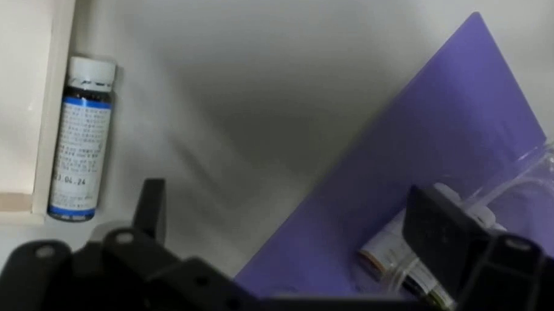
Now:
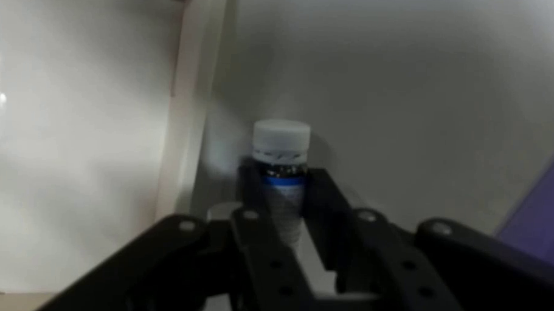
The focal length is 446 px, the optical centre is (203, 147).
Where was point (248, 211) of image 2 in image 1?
on the gripper
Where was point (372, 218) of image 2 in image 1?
on the gripper
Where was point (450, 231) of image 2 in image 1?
on the gripper
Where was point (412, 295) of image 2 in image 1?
on the gripper
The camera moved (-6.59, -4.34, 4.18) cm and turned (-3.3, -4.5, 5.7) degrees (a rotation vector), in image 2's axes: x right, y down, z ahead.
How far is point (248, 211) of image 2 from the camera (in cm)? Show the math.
Match in image 1: it moves with the camera, so can't triangulate
Estimated depth ≈ 12.9 cm
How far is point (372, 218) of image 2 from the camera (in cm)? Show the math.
Match in image 1: it moves with the camera, so can't triangulate
Estimated depth ≈ 12.7 cm
